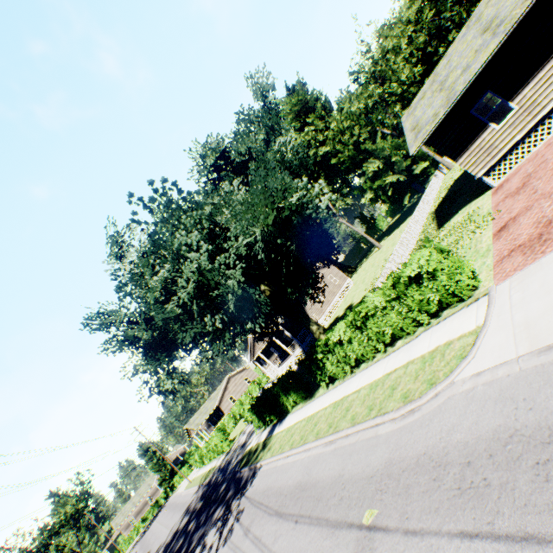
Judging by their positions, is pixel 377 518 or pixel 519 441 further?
pixel 377 518

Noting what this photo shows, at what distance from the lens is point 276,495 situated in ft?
36.4

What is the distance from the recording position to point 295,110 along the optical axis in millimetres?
39688

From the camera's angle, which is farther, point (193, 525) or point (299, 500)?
point (193, 525)

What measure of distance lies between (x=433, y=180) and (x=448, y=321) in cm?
3137

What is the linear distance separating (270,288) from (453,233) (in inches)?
406

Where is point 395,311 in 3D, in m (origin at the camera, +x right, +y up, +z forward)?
(4.44, -1.31, 10.34)

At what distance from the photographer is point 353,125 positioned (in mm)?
37031

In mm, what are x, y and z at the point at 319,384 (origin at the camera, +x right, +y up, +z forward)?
(2690, -6820, 17391)

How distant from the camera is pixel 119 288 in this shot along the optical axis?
39.5 ft

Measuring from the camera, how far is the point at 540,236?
7852mm

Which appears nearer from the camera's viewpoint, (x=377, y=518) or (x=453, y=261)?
(x=377, y=518)

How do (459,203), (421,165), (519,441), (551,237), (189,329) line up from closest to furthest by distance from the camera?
(519,441) → (551,237) → (189,329) → (459,203) → (421,165)

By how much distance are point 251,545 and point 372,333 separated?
29.2 ft

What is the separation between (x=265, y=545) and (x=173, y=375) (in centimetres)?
746

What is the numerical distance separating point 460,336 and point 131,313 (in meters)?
14.8

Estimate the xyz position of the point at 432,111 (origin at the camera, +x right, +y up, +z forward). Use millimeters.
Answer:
(8254, 8711, 14633)

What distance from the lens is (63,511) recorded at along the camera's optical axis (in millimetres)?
43844

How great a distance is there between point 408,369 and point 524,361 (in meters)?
3.79

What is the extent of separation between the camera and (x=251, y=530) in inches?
427

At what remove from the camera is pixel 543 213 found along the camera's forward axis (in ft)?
28.1

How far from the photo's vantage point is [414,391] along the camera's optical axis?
766 centimetres

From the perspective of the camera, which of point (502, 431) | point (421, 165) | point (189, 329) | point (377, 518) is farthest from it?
point (421, 165)
